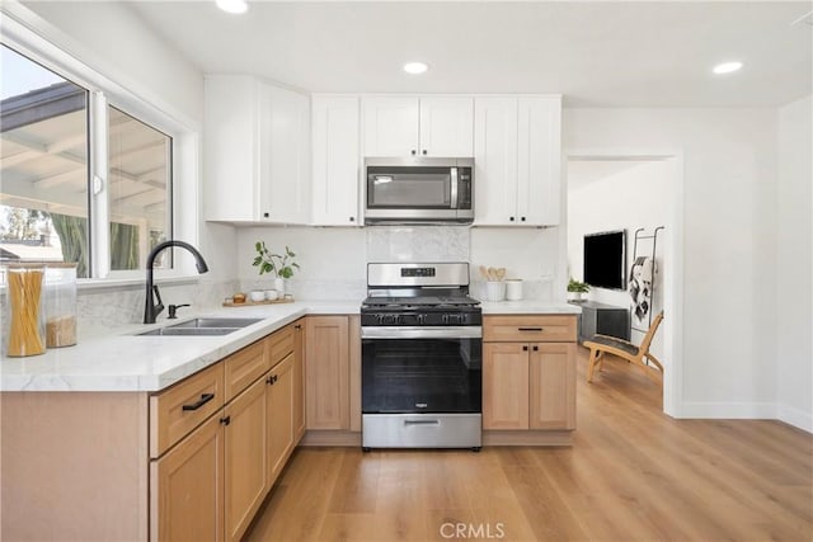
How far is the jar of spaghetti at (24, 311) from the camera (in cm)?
128.5
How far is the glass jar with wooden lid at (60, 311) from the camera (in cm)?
140.9
